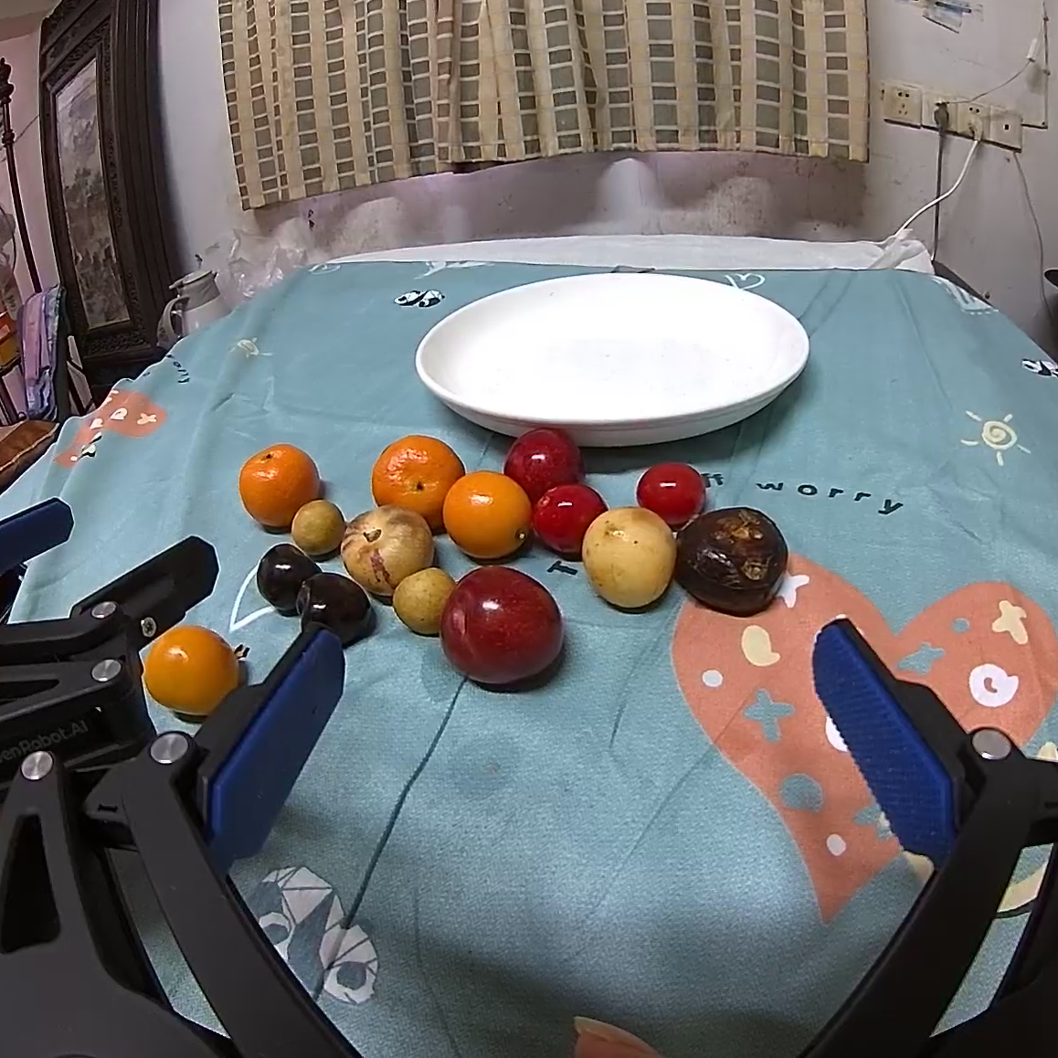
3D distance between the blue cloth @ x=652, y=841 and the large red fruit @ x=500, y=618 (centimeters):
8
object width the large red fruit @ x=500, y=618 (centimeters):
4
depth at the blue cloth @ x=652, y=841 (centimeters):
13
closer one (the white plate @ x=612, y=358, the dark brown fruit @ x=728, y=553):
dark brown fruit
